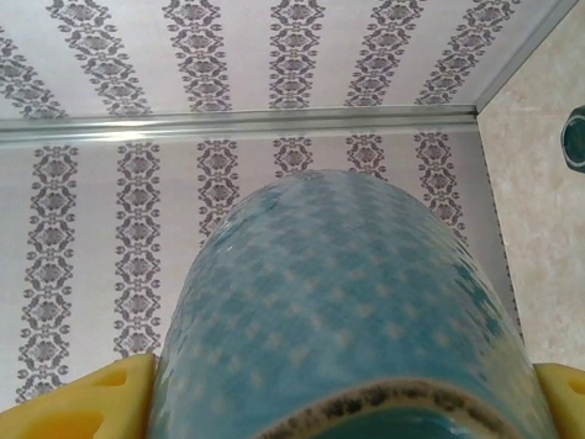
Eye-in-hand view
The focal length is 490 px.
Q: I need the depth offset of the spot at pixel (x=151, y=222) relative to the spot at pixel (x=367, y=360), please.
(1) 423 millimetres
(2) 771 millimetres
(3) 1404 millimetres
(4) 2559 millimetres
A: (2) 771 millimetres
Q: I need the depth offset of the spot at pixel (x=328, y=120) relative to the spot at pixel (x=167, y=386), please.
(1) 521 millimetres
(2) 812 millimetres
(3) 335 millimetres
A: (2) 812 millimetres
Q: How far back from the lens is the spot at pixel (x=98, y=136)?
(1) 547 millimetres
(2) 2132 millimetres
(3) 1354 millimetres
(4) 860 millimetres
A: (4) 860 millimetres
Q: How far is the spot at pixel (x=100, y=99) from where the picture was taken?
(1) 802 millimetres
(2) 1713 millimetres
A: (1) 802 millimetres
